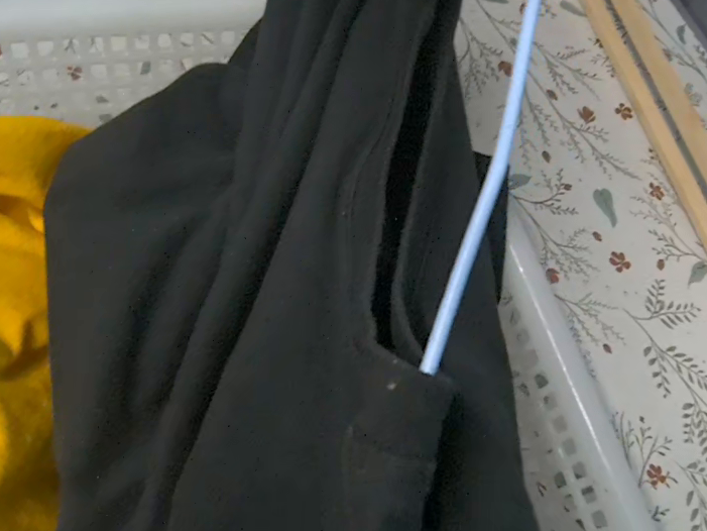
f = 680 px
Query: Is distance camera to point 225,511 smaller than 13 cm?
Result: no
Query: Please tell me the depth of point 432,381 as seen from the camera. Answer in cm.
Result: 16.3 cm
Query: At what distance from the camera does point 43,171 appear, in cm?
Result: 29.6 cm
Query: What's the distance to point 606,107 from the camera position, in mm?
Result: 539 mm
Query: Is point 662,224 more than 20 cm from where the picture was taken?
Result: yes
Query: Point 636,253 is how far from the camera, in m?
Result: 0.480 m
